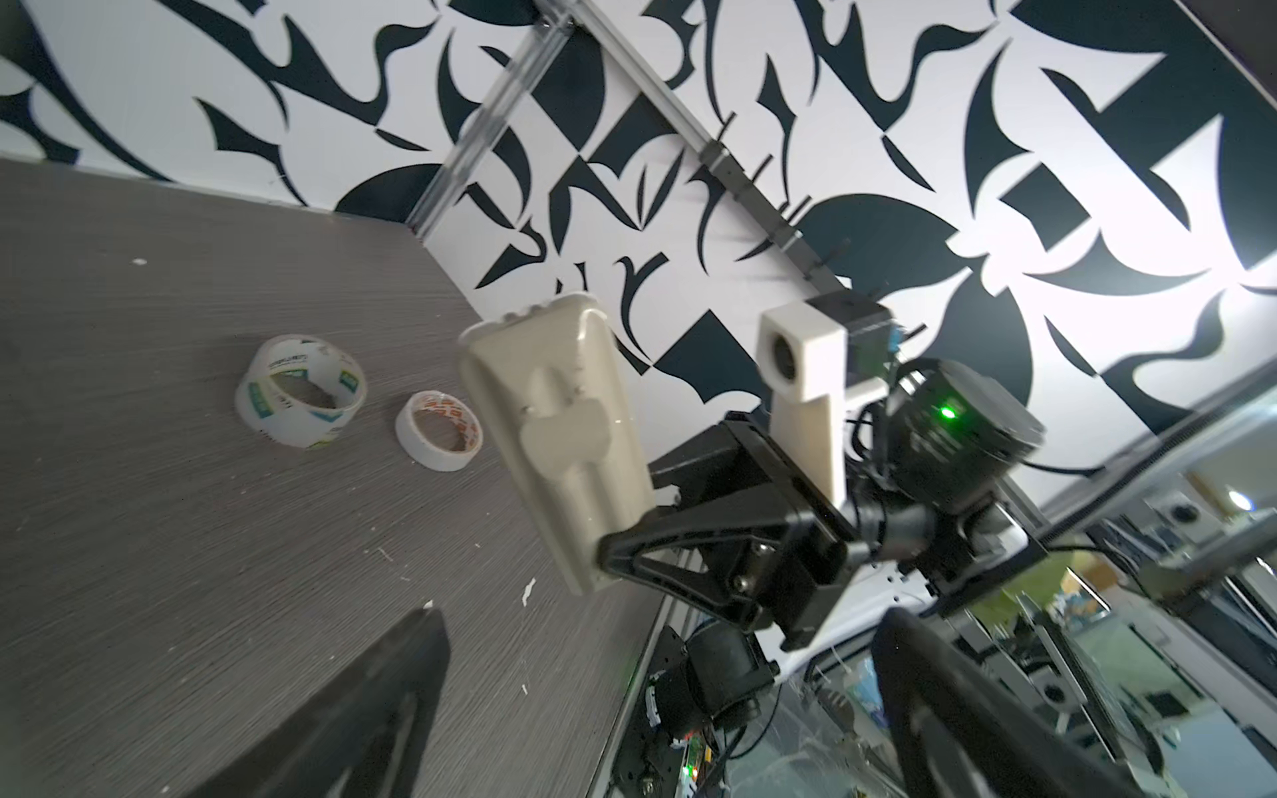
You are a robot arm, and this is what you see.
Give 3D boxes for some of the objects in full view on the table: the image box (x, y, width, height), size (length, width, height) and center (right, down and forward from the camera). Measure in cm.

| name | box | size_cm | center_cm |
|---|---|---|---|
| white masking tape roll | [235, 335, 132, 113] | [8.7, 8.6, 4.9] | [-30.8, -0.6, 41.7] |

